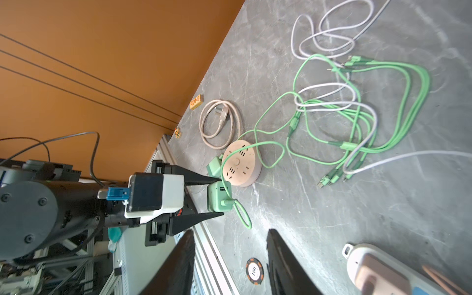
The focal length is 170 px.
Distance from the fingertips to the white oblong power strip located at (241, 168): 28 centimetres.
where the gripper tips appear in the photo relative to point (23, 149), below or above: Below.
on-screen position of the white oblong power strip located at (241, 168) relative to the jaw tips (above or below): Above.
